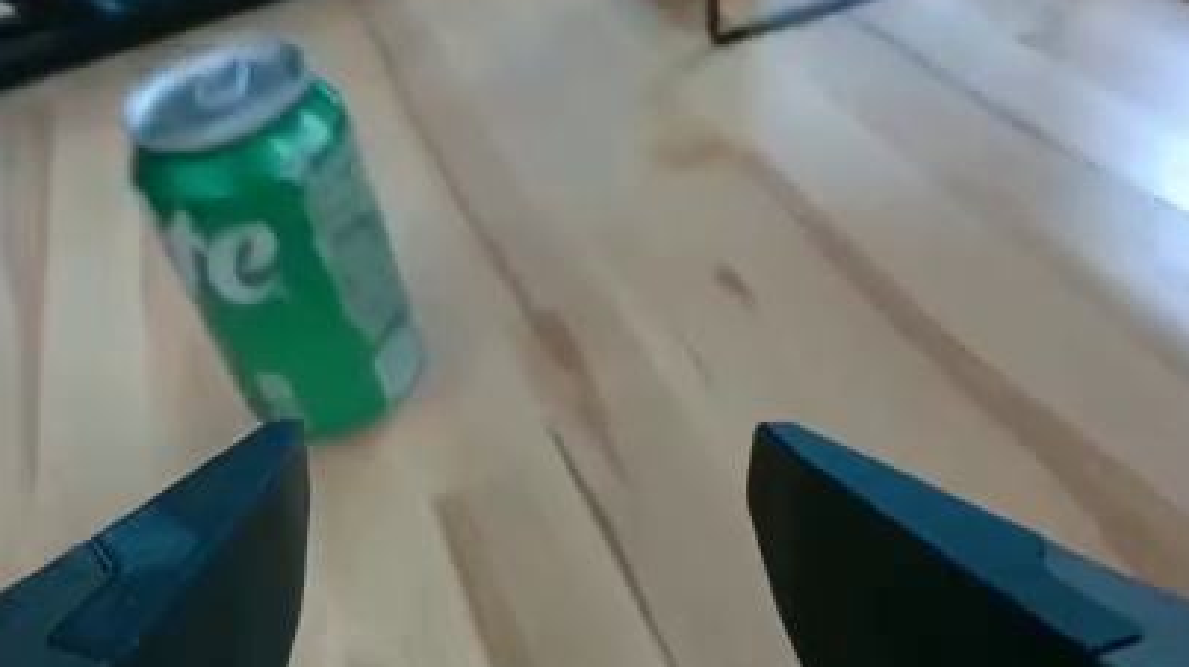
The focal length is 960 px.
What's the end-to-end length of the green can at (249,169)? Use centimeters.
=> 12.6 cm end to end.
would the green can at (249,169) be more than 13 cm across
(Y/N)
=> N
